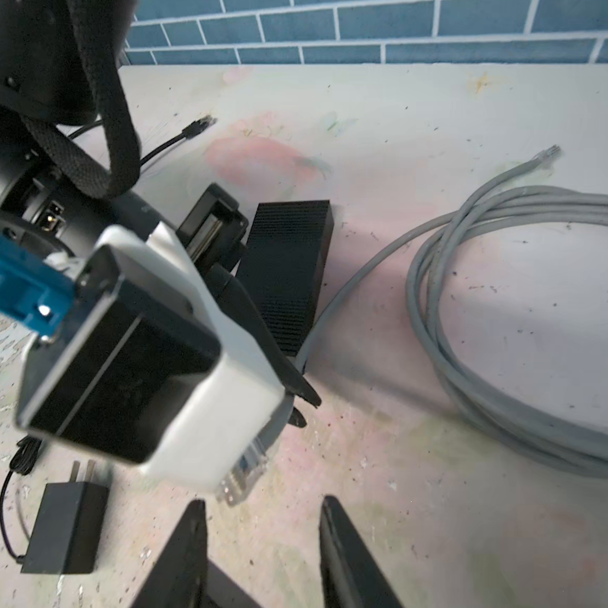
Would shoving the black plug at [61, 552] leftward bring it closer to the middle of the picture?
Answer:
no
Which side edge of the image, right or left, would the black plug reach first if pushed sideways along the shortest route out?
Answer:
left
